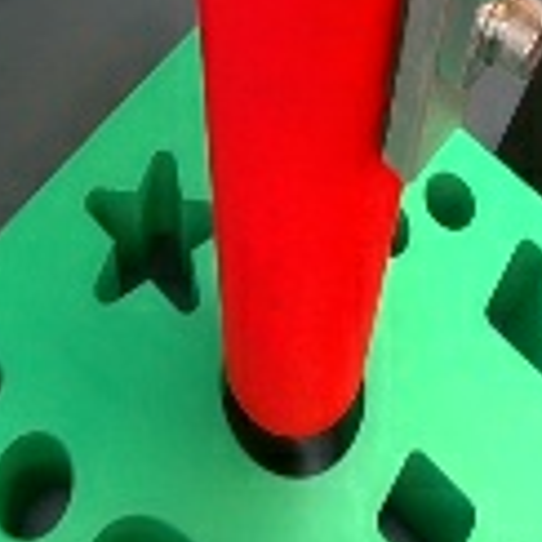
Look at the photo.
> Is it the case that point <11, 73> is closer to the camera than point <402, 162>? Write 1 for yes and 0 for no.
0
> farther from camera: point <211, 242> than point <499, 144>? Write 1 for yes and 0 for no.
0
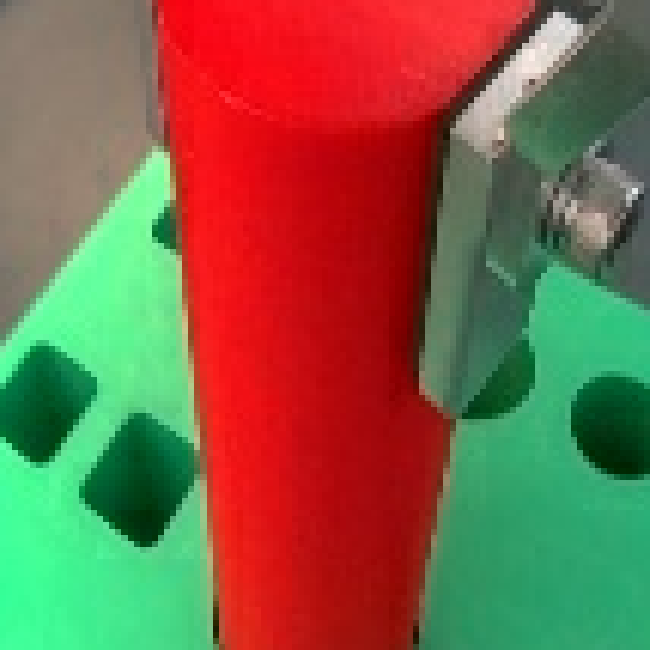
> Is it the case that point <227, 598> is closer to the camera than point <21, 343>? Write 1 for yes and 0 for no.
1
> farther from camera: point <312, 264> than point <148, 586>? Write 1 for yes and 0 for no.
0
